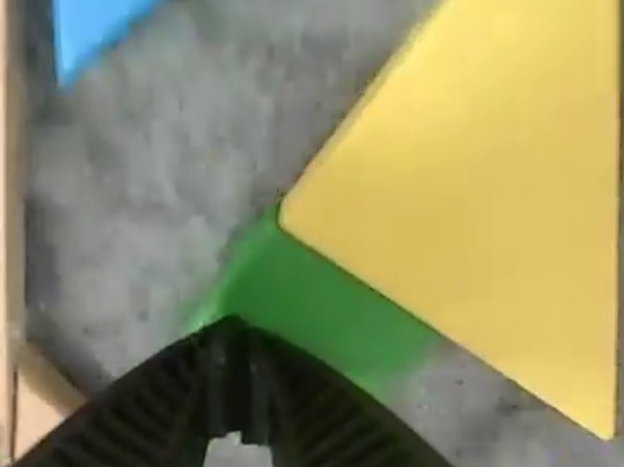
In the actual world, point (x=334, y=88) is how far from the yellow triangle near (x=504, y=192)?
29 millimetres
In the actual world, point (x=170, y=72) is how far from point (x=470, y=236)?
50 millimetres
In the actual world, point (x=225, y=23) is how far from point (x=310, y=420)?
56 millimetres
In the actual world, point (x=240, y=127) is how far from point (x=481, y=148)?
35 millimetres
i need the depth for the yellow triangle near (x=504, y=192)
108 millimetres
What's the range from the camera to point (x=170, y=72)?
106 millimetres
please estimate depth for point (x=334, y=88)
108 millimetres
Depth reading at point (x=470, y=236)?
111 millimetres
